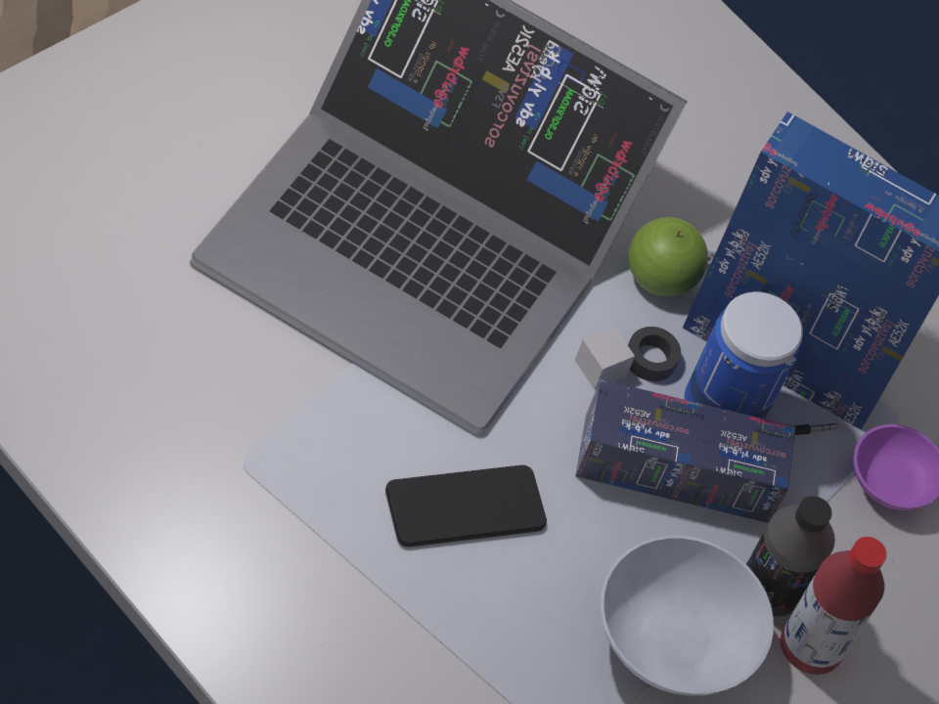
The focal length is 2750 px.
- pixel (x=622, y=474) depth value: 8.4 ft
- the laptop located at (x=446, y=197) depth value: 8.9 ft
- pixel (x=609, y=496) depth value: 8.4 ft
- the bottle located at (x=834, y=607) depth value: 7.9 ft
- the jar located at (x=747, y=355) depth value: 8.3 ft
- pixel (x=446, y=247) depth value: 8.8 ft
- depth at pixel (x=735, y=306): 8.3 ft
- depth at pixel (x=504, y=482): 8.4 ft
